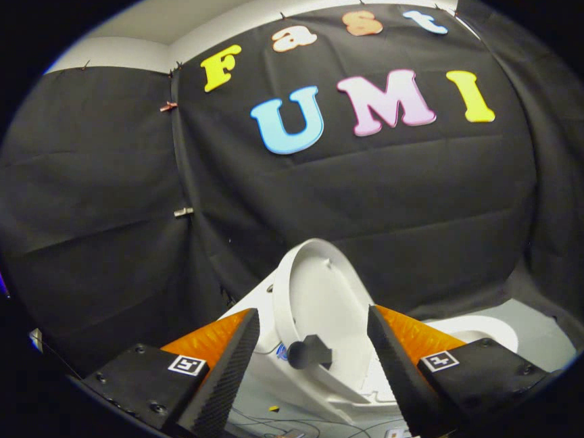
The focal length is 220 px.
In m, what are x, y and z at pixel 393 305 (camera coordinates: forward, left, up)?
(0.902, -0.476, -0.474)

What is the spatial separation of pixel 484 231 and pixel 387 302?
0.591 m

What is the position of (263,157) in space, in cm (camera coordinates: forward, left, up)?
(91.8, 12.8, 30.1)

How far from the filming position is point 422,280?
829 mm

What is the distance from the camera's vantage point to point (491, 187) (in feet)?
2.083

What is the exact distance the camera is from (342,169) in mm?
823

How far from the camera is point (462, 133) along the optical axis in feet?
2.088

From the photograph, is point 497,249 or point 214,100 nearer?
point 497,249

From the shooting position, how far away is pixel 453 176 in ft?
2.252

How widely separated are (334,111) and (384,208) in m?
0.500

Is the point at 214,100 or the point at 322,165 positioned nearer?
the point at 322,165

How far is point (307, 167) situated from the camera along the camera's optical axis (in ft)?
2.835

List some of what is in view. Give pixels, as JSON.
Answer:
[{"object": "toilet lid", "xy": [318, 301]}, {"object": "toilet bowl", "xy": [476, 331]}]

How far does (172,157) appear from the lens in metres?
1.003

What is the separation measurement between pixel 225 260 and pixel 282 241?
12.80 inches

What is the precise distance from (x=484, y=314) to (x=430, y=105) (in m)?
1.141

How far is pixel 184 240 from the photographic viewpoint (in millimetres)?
959
